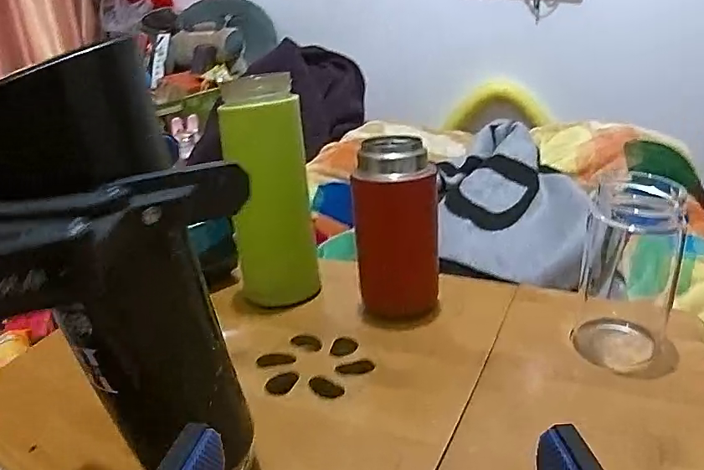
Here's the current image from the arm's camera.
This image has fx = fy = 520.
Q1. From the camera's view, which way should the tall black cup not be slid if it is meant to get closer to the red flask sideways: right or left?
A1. left

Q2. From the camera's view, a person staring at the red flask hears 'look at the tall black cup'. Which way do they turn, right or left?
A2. left

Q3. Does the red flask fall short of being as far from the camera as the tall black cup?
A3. no

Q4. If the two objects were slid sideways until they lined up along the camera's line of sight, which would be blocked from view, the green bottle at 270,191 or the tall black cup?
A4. the green bottle

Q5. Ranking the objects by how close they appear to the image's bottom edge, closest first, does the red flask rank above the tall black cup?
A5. no

